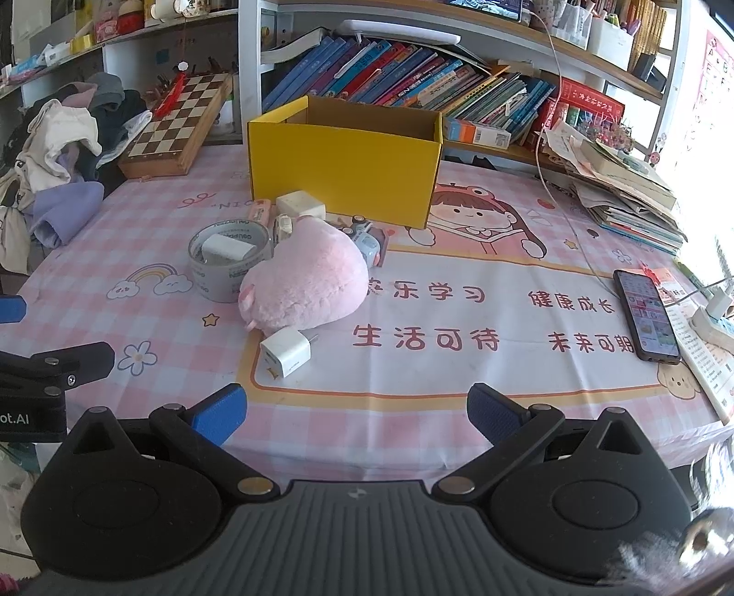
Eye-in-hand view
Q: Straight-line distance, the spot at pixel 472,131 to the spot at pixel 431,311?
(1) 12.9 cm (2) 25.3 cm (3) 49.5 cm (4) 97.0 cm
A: (3)
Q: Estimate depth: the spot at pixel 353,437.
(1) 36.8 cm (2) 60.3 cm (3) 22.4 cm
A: (3)
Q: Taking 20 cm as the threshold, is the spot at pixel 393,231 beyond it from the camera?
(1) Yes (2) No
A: (1)
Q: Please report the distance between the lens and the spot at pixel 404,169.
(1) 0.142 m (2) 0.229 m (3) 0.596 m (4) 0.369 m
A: (4)
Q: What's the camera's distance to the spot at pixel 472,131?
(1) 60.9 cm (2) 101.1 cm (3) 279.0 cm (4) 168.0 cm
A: (1)
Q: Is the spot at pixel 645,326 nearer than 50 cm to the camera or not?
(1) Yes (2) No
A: (1)
